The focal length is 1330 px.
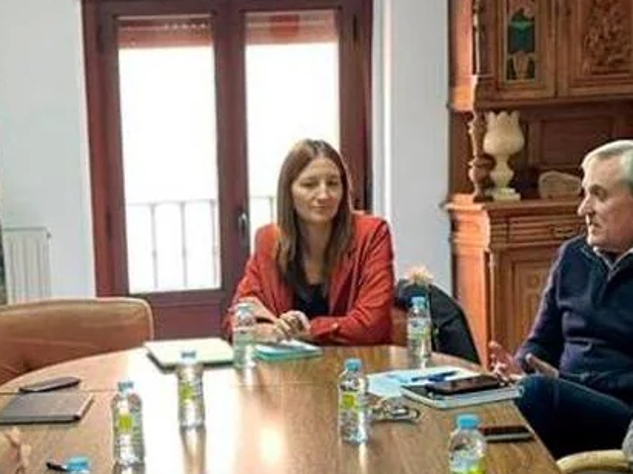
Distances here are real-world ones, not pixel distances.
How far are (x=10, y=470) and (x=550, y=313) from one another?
1.93 meters

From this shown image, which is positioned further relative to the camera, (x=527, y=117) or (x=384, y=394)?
(x=527, y=117)

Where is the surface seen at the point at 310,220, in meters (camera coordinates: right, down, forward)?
(-0.02, -0.05, 4.21)

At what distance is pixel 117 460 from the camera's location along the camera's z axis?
104 inches

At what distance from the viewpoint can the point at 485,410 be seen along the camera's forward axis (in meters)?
3.02

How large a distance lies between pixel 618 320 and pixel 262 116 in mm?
2895

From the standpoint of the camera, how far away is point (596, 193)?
11.8 ft

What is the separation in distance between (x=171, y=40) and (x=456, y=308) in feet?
7.87

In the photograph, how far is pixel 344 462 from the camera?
2617 millimetres

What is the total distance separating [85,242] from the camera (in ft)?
19.6

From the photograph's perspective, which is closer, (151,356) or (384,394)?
(384,394)

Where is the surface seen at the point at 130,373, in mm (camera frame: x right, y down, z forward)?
(-506, 369, 3561)

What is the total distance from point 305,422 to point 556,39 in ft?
10.5

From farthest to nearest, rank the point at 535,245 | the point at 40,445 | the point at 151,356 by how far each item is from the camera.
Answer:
the point at 535,245 → the point at 151,356 → the point at 40,445

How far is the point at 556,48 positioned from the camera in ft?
18.8

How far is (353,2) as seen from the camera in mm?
6204

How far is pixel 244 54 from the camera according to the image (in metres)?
6.13

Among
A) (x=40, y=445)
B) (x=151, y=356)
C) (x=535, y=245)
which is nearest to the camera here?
(x=40, y=445)

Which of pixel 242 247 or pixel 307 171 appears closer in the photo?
pixel 307 171

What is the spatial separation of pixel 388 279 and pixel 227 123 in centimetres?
218

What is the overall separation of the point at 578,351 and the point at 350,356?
622 millimetres

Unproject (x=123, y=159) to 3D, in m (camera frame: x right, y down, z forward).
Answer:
(-0.89, -0.36, 6.11)

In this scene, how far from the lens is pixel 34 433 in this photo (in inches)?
114
